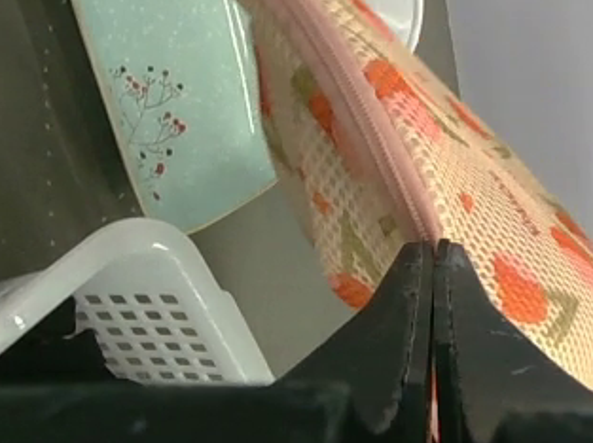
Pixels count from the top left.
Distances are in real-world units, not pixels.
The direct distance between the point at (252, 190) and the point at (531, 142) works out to 405 mm.
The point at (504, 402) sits 72 mm from the camera.
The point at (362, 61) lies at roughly 175 mm from the camera.
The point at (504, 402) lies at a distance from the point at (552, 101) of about 706 mm.
